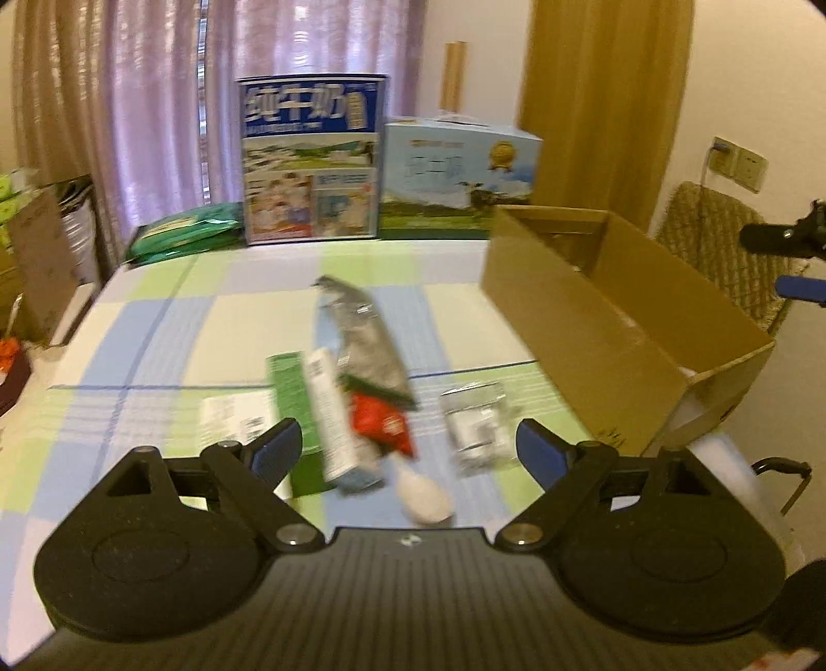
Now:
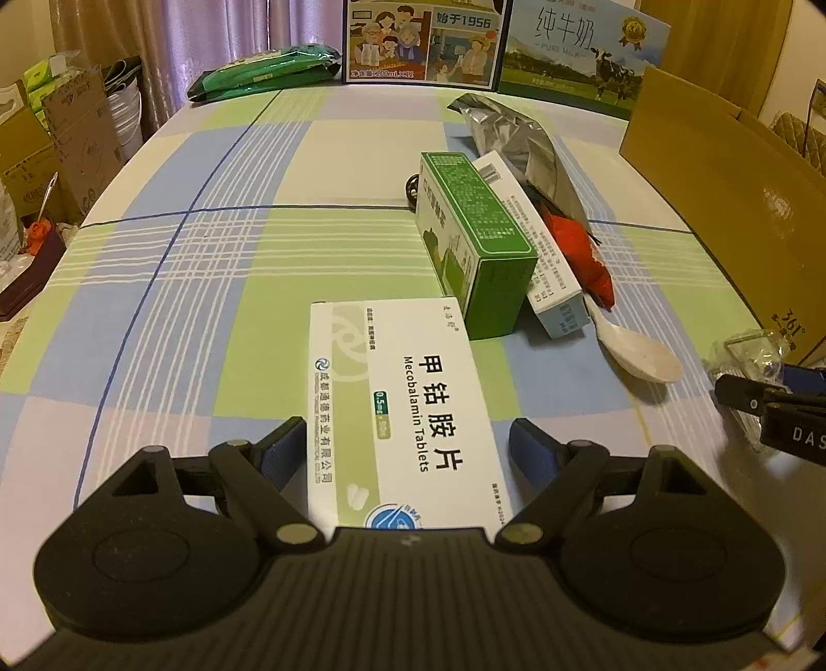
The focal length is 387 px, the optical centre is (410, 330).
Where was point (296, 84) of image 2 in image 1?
[208, 248]
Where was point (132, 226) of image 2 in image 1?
[86, 394]
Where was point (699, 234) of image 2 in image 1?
[542, 362]
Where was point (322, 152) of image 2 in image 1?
[219, 332]
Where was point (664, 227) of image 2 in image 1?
[502, 364]
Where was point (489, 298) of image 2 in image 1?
[298, 472]
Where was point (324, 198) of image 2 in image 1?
[215, 381]
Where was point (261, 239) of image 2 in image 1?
[175, 418]
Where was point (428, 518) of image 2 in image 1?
hidden
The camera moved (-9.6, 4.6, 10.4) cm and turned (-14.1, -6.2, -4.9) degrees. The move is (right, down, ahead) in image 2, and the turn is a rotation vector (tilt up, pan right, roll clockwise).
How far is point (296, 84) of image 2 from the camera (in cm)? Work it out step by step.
In image 1: (208, 248)
Lens distortion: too large to triangulate
Estimated depth ≈ 44.9 cm
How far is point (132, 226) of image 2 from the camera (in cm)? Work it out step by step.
In image 1: (86, 394)
Lens distortion: too large to triangulate
Estimated depth ≈ 25.0 cm
